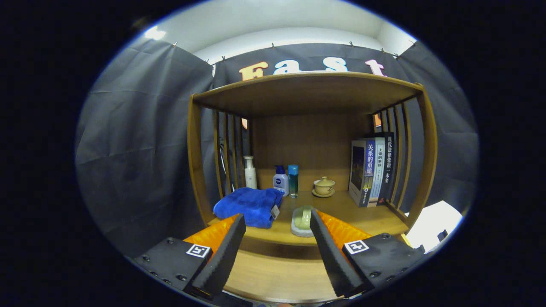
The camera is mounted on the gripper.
**Question:** Could you estimate how far the counter at column 341, row 209 is from the camera?
(1) 111.7 centimeters
(2) 65.7 centimeters
(3) 22.7 centimeters
(4) 38.7 centimeters
**Answer:** (4) 38.7 centimeters

**Question:** What's the range from the camera to the point at column 233, row 131?
(1) 82.6 centimeters
(2) 46.9 centimeters
**Answer:** (2) 46.9 centimeters

**Question:** Taking depth into account, what's the distance between the point at column 233, row 131 and the counter at column 341, row 209?
(1) 5.0 centimeters
(2) 10.6 centimeters
(3) 47.0 centimeters
(4) 22.3 centimeters
**Answer:** (3) 47.0 centimeters

**Question:** Kindly provide the distance between the point at column 322, row 136 and the point at column 186, row 208.
(1) 430.1 centimeters
(2) 48.0 centimeters
(3) 207.1 centimeters
(4) 99.7 centimeters
**Answer:** (4) 99.7 centimeters

**Question:** between the point at column 355, row 65 and the point at column 376, row 183 which is further from camera
(1) the point at column 376, row 183
(2) the point at column 355, row 65
**Answer:** (2) the point at column 355, row 65

**Question:** How much farther from the camera is the point at column 322, row 136 than the point at column 267, row 218?
(1) 14.3 centimeters
(2) 41.3 centimeters
(3) 24.3 centimeters
(4) 70.1 centimeters
**Answer:** (3) 24.3 centimeters

